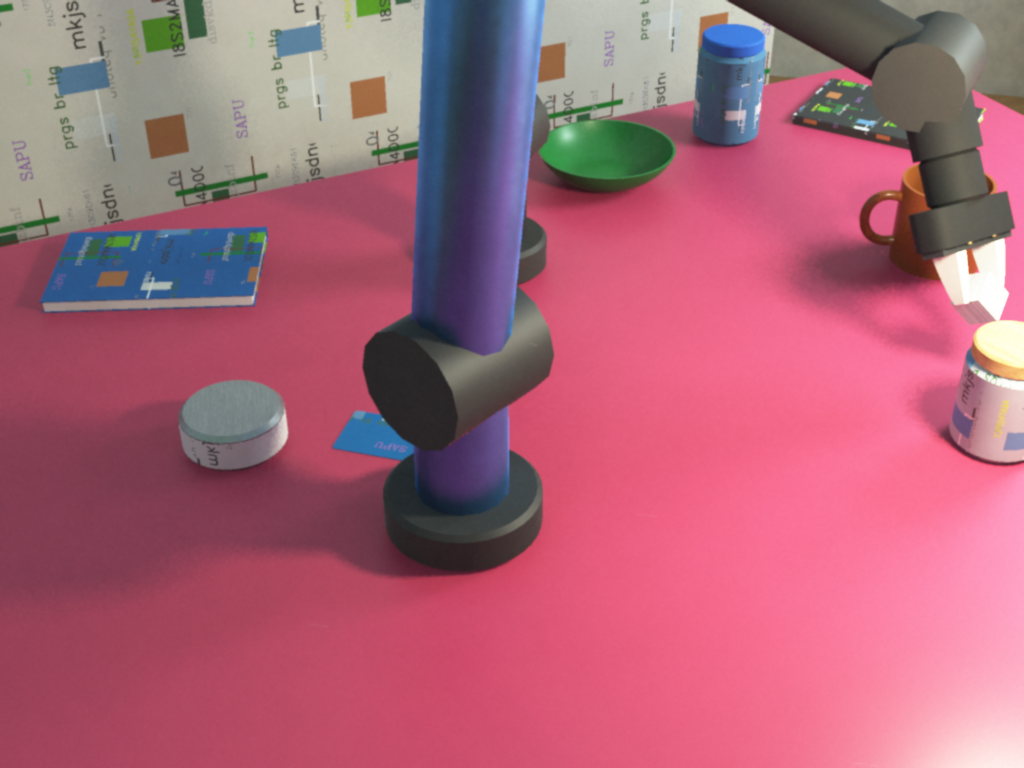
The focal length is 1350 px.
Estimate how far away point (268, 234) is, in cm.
140.0
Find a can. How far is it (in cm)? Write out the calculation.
Location: (233, 425)
Edge pixels: (181, 434), (285, 416)
Size in pixels = sqrt((285 - 181)^2 + (434 - 416)^2) = 106 px
Actual size ≈ 8.2 cm
Distance = focal length * actual size / size in pixels = 1350 * 8.2 / 106 = 104.4 cm
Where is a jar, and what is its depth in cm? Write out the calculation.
Location: (729, 85)
Edge pixels: (724, 146), (734, 24)
Size in pixels = sqrt((734 - 724)^2 + (146 - 24)^2) = 122 px
Actual size ≈ 13.7 cm
Distance = focal length * actual size / size in pixels = 1350 * 13.7 / 122 = 151.6 cm
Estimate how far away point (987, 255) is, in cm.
113.7
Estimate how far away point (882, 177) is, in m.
1.501
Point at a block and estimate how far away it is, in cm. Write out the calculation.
Location: (982, 299)
Edge pixels: (963, 318), (998, 282)
Size in pixels = sqrt((998 - 963)^2 + (318 - 282)^2) = 50 px
Actual size ≈ 4.0 cm
Distance = focal length * actual size / size in pixels = 1350 * 4.0 / 50 = 108.0 cm
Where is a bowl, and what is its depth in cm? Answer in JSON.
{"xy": [607, 154], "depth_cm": 153.6}
